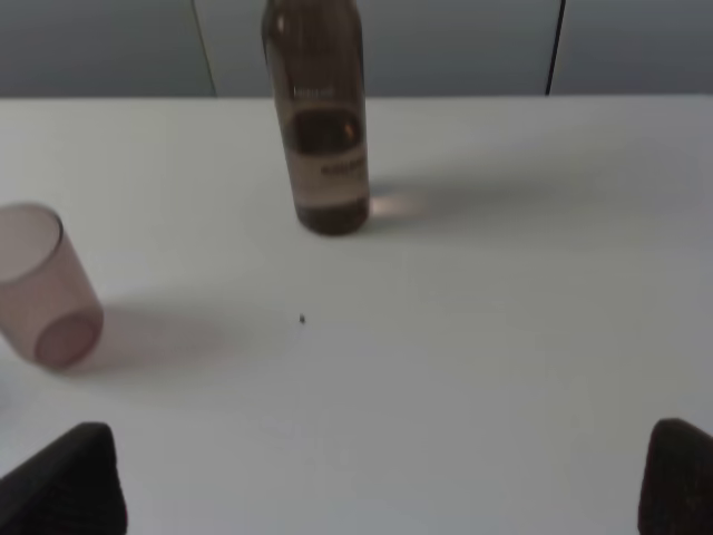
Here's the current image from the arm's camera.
<question>The spot at (x=599, y=202) and the pinkish cup near (x=39, y=290): which one is nearer to the camera?</question>
<answer>It looks like the pinkish cup near (x=39, y=290) is nearer.</answer>
<question>Depth to the spot at (x=154, y=518), please.</question>
<answer>15.3 inches or so.</answer>
<question>Along the viewing direction, how far away is the spot at (x=601, y=352)?</question>
<answer>Its depth is about 17.7 inches.</answer>
<question>Nearer to camera: the spot at (x=572, y=421), or the spot at (x=674, y=158)?</question>
<answer>The nearer one is the spot at (x=572, y=421).</answer>
<question>What's the distance from my viewpoint to the spot at (x=303, y=360)?</question>
<answer>About 17.9 inches from the camera.</answer>
